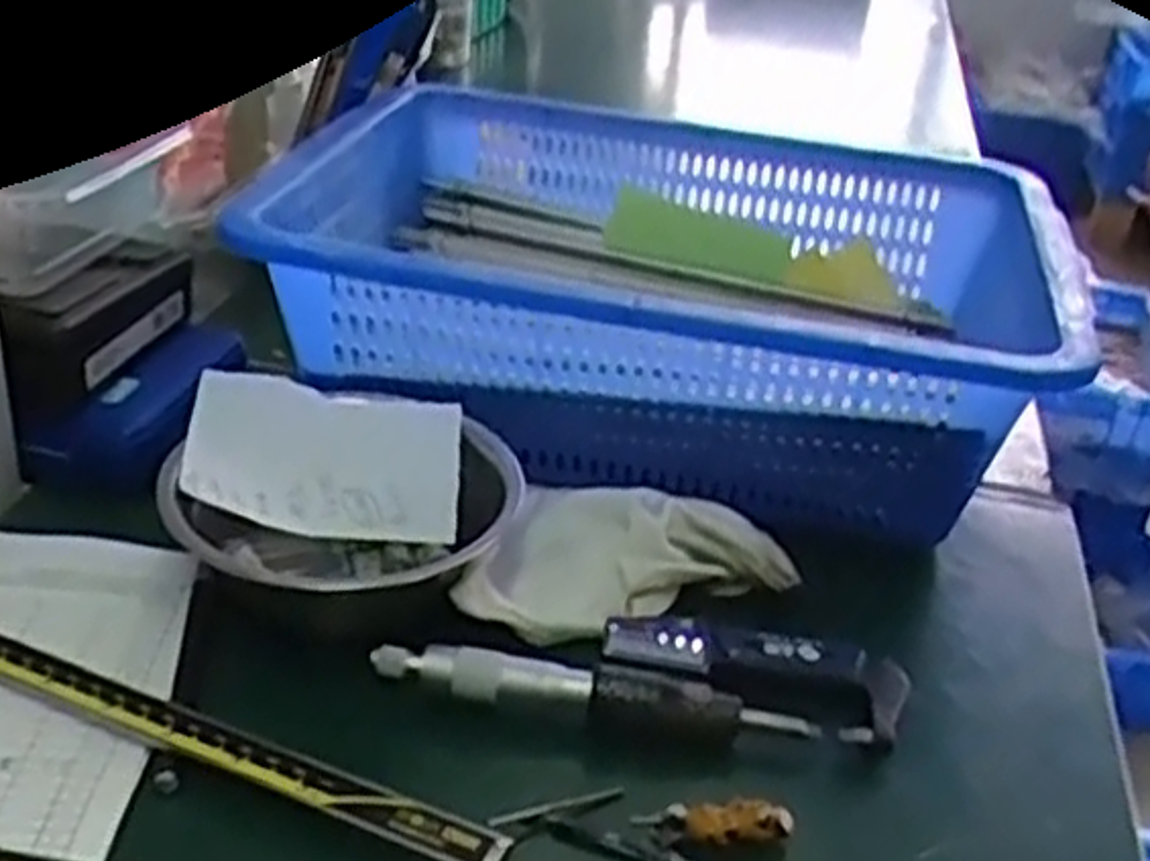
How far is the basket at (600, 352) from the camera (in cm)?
63.2
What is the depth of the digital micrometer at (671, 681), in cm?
47.7
